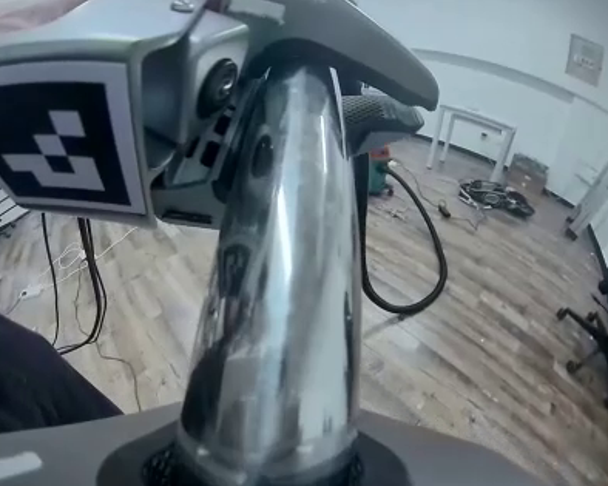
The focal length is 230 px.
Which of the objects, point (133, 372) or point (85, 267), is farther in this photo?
point (85, 267)

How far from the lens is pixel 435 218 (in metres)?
1.816

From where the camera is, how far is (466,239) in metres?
1.614

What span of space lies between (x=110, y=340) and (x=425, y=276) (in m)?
1.728

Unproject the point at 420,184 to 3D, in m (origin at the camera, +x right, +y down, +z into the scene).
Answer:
(1.165, -0.602, 2.314)

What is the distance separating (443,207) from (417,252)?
733 millimetres

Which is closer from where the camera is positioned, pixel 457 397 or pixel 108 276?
pixel 457 397

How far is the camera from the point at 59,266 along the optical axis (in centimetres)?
118.7

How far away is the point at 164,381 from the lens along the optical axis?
74.2 centimetres

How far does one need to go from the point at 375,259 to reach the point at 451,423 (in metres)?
0.910

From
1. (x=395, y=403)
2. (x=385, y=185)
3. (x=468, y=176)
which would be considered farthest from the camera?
(x=468, y=176)

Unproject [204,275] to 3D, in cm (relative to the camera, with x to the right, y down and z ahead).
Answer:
(-55.6, 17.3, 122.5)

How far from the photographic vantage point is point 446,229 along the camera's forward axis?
1.704 metres

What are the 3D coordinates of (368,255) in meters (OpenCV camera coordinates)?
(0.384, 0.068, 1.411)

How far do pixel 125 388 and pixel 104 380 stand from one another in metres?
0.135

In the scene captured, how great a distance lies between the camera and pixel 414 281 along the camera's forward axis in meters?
1.256

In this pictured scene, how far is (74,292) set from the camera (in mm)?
1024

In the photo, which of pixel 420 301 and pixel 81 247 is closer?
pixel 420 301

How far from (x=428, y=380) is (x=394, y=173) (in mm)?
1470

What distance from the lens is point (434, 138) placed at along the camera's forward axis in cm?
256.6

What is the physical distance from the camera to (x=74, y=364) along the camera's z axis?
27.64 inches

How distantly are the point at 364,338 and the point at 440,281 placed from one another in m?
0.610

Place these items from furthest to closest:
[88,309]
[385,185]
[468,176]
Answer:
[468,176] > [385,185] > [88,309]
